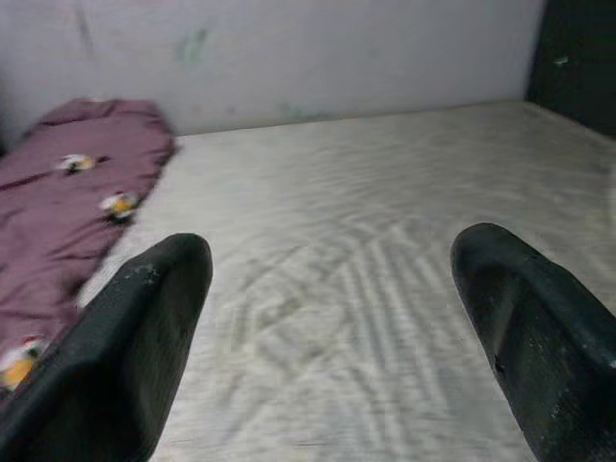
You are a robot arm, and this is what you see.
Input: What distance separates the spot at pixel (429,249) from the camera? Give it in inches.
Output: roughly 27.4 in
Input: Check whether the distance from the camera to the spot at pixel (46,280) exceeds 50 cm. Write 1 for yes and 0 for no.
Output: 1
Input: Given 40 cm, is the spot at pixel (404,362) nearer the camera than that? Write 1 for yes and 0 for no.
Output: 0
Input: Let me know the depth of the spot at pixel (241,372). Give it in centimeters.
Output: roughly 51.2 cm
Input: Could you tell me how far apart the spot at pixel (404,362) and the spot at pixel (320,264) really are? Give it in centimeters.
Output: roughly 23.6 cm
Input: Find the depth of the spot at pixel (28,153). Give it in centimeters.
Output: roughly 108.8 cm
